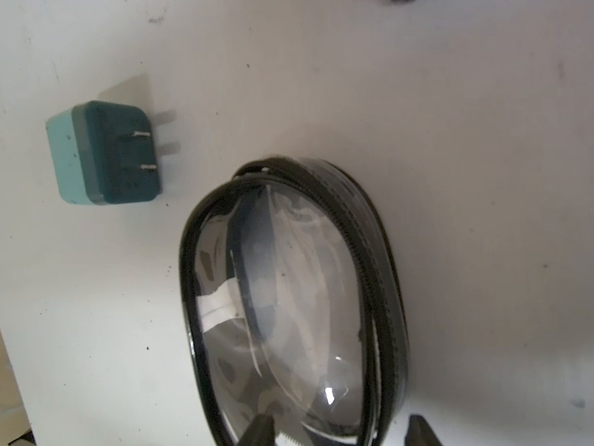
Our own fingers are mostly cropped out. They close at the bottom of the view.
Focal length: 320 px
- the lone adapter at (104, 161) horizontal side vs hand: Left
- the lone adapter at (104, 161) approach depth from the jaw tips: 3.0 in
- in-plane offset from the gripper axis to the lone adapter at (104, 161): Left 3.9 in, up 2.3 in
